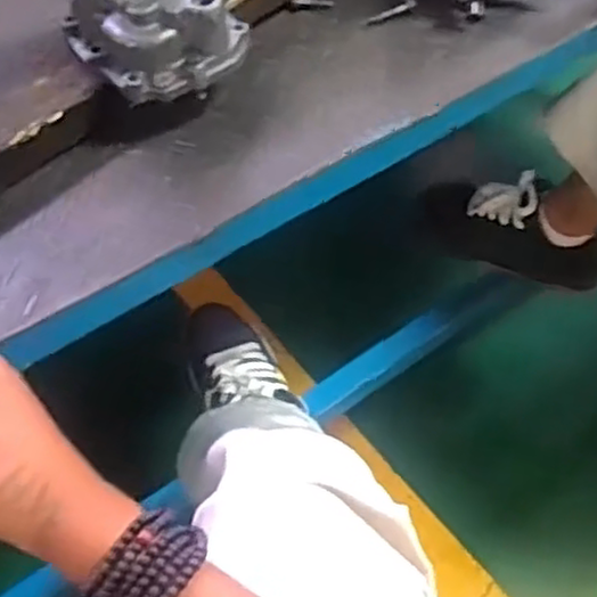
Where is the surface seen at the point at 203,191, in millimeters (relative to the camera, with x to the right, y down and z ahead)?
(-82, -93, 683)

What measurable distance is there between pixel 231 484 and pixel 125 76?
0.353m

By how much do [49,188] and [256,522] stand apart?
361 millimetres

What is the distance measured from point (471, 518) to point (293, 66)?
2.539 ft

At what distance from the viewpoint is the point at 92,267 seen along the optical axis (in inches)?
25.12

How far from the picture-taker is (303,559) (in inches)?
18.16

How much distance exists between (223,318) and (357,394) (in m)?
0.208

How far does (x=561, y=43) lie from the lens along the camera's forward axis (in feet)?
2.561

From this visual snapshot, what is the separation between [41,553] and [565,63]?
2.253ft

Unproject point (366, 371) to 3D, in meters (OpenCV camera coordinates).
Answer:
(0.094, 0.100, 1.087)

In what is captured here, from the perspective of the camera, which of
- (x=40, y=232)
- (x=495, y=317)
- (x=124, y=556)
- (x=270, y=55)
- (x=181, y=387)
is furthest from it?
(x=495, y=317)

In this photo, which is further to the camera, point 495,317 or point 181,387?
point 495,317

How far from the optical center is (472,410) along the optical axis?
3.988ft

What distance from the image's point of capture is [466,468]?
47.85 inches

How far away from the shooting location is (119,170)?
0.684 m

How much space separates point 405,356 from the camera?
1114 mm

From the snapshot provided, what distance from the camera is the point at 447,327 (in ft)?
3.698

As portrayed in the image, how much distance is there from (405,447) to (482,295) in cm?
26.0

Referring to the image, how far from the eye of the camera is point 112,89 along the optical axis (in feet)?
2.243

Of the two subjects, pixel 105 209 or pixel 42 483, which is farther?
pixel 105 209

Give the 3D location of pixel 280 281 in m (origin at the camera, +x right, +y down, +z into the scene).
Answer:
(-0.027, -0.027, 1.235)

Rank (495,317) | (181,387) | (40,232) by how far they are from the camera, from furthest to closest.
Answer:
(495,317)
(181,387)
(40,232)
